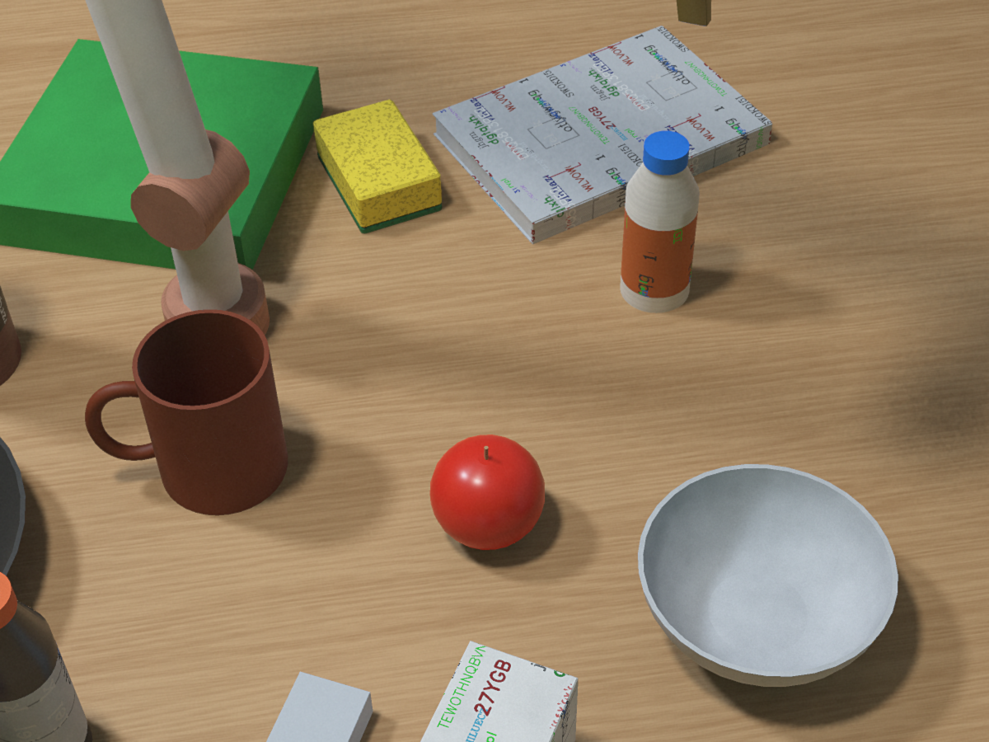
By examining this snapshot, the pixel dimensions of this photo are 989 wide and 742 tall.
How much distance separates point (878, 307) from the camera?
44.31 inches

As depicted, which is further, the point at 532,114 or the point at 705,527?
the point at 532,114

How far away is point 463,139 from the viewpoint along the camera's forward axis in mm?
1224

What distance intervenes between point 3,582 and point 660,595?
0.37 meters

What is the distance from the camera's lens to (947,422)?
1053mm

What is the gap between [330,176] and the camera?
1222mm

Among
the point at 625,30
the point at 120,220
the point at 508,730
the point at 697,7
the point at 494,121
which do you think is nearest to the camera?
the point at 697,7

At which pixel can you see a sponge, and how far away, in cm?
[377,166], 118.1 cm

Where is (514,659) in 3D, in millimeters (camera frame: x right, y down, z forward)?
(11, 155, 857)

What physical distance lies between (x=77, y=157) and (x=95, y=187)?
0.130 feet

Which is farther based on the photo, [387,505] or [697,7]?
[387,505]

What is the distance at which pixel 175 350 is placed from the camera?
3.284 feet

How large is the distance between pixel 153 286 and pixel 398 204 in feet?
0.62

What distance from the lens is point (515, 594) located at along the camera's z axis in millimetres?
967

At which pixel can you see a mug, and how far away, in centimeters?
(208, 439), 95.5 centimeters

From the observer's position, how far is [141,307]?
1.14 meters

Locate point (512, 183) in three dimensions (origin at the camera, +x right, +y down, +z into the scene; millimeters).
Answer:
(13, -140, 1189)

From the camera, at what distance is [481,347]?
1.10 metres

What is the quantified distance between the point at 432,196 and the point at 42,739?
50.7 centimetres
